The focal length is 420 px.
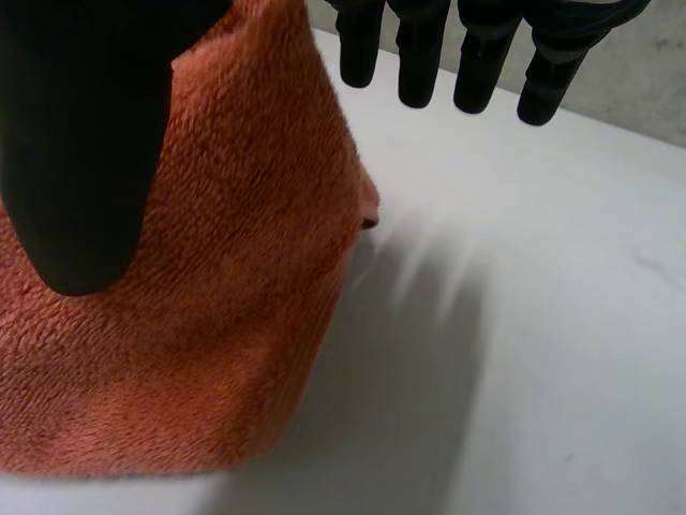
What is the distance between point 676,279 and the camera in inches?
11.32

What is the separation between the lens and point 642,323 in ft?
0.80

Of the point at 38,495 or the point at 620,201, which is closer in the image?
the point at 38,495

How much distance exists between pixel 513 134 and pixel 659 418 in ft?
1.13

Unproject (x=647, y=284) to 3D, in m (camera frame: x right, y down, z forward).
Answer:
(0.204, 0.020, 0.276)

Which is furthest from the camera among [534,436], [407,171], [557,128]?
[557,128]

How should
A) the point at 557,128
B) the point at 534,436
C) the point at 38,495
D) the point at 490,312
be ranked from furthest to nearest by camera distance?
1. the point at 557,128
2. the point at 490,312
3. the point at 534,436
4. the point at 38,495

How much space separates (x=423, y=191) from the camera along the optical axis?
0.32 m

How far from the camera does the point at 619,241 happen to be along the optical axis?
31.3cm

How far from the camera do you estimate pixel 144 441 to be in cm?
13.1

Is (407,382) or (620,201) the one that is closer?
(407,382)

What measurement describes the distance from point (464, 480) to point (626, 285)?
0.633 feet

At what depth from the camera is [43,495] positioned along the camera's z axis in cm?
12.4

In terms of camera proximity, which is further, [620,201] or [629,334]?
[620,201]

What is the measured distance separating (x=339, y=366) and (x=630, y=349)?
0.16 meters

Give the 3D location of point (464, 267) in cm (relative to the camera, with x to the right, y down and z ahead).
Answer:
(7.5, 0.8, 25.3)

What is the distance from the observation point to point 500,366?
198 mm

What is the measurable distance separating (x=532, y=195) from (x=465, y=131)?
0.13m

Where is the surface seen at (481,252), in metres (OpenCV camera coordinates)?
(0.091, -0.001, 0.269)

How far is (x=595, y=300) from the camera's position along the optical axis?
0.827 feet

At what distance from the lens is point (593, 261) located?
0.29 metres

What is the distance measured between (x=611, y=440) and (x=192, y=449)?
0.556 feet
